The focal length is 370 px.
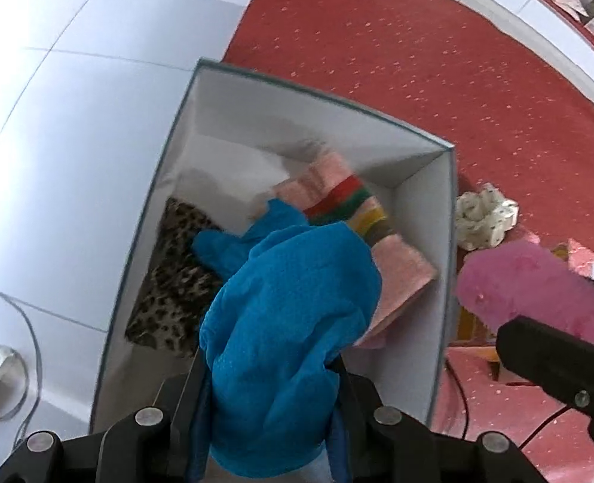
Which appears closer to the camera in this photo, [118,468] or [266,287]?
[118,468]

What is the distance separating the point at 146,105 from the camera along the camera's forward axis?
2.838 ft

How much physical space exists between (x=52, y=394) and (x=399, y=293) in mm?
793

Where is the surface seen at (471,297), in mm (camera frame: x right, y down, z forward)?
(68, 21, 129)

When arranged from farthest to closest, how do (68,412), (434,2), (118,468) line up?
(68,412) > (434,2) > (118,468)

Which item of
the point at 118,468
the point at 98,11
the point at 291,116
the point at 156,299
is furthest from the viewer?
the point at 98,11

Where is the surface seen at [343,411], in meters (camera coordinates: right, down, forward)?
(0.012, 0.040, 0.079)

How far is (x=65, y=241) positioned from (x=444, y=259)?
0.80 metres

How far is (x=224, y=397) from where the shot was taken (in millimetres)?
83

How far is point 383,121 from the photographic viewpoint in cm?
25.1

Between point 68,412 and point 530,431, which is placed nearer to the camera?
point 530,431

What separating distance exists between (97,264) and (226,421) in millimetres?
784

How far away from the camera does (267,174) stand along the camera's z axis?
0.31 metres

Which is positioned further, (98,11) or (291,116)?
(98,11)

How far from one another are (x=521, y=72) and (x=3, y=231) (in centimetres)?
114.3

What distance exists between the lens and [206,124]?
28.9 cm

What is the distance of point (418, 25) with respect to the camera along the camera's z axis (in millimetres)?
439

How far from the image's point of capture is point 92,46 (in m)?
0.87

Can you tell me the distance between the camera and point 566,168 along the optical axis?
46.2 centimetres

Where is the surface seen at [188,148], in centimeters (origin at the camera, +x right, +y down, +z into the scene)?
(-9.1, -8.0, 29.7)

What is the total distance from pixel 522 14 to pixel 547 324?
2.17 meters

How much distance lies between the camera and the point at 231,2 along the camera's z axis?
1.04 metres

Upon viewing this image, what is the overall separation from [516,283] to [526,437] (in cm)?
36.0
